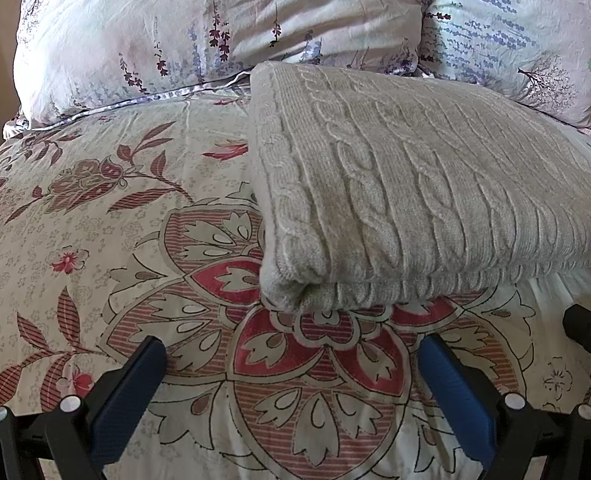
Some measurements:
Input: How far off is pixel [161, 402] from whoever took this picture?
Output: Roughly 0.096 m from the viewpoint.
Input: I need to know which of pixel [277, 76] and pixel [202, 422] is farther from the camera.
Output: Pixel [277, 76] is farther.
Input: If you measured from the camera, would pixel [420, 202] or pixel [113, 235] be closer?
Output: Pixel [420, 202] is nearer the lens.
